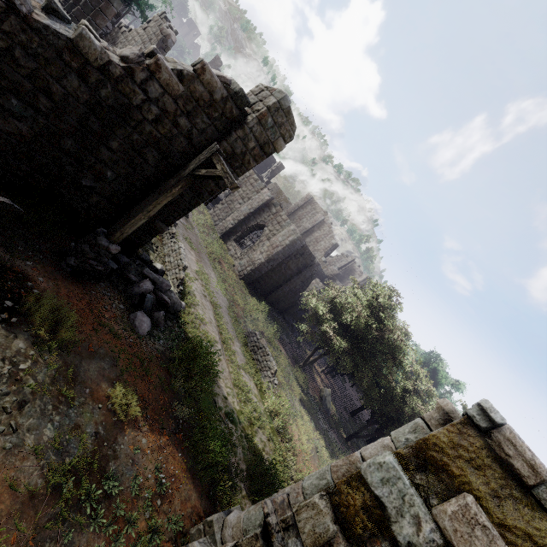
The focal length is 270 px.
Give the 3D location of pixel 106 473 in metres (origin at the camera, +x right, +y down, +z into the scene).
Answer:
(-2.87, 3.44, 4.70)

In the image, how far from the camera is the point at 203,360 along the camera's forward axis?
30.4 feet

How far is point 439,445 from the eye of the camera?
3.96 m

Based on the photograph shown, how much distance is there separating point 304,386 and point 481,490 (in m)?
16.5

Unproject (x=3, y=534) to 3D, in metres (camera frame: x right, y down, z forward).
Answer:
(-3.26, 3.15, 3.30)

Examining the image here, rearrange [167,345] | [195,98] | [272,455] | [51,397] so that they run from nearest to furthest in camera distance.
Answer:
[51,397] → [195,98] → [167,345] → [272,455]

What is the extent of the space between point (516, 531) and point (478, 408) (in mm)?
1330

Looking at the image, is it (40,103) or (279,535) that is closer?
(279,535)

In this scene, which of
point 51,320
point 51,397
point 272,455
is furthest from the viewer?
point 272,455

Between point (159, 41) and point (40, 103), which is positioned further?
point (159, 41)

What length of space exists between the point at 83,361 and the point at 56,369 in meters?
0.60

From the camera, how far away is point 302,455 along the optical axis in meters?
12.4

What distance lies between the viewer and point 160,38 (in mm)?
14781

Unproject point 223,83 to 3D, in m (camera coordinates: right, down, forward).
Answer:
(-1.30, -4.94, 7.10)

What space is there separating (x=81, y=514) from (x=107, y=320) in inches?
156

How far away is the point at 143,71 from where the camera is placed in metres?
6.14

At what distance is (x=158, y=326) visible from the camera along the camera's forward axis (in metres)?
8.60

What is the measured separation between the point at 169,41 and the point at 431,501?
20.8 meters

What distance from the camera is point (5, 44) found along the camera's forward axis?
504 cm

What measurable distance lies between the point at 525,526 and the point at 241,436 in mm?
7237

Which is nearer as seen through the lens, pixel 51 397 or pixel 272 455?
pixel 51 397

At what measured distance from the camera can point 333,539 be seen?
4047 mm

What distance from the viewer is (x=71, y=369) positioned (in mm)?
5109
